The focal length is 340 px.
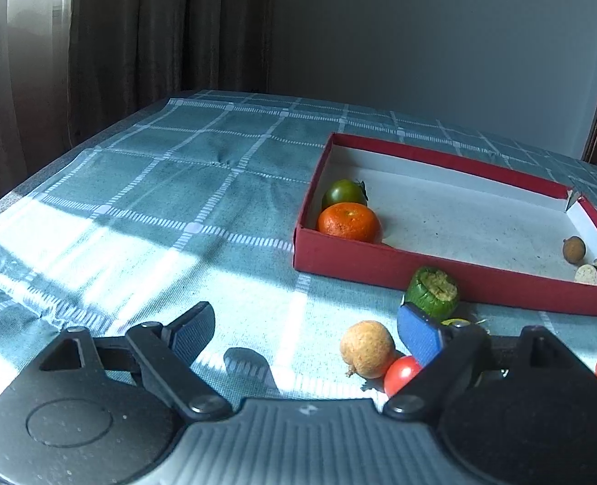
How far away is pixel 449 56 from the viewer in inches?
37.55

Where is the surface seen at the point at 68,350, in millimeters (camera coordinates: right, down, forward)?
(-69, 33, 82)

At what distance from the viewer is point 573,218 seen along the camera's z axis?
31.4 cm

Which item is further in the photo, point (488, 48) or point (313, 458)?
point (488, 48)

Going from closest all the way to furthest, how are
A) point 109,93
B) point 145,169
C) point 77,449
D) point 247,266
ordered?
point 77,449 < point 247,266 < point 145,169 < point 109,93

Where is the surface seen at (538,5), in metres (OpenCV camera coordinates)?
(0.792, -0.771, 0.703)

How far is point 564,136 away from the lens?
0.89 meters

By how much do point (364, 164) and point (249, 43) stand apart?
101.6cm

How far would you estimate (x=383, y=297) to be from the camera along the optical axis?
210 mm

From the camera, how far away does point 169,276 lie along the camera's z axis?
0.20 meters

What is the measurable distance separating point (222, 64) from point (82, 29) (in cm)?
56.7

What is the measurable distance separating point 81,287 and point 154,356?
0.14 metres

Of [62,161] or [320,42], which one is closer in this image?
[62,161]

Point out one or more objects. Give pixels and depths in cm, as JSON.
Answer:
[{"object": "red box", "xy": [454, 274], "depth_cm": 19.5}, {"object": "tan fruit", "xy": [367, 348], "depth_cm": 15.0}]

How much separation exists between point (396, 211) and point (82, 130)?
0.72 meters

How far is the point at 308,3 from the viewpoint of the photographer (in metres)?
1.03

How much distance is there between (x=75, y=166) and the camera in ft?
1.04

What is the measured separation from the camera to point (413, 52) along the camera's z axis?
3.279 feet
